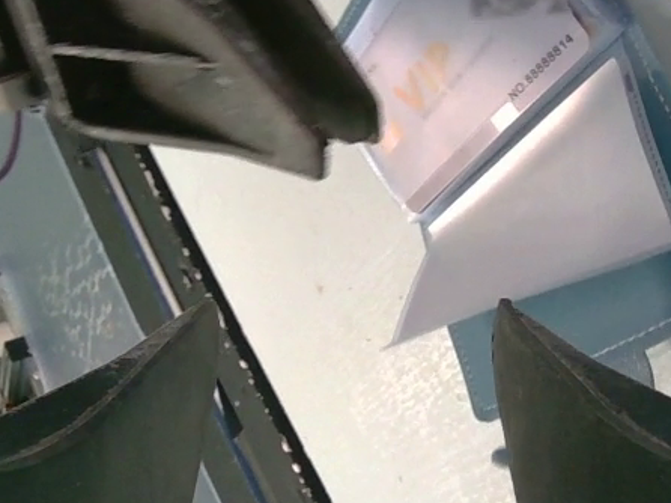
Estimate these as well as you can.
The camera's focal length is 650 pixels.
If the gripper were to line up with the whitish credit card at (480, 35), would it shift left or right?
Right
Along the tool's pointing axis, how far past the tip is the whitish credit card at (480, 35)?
Around 100 mm
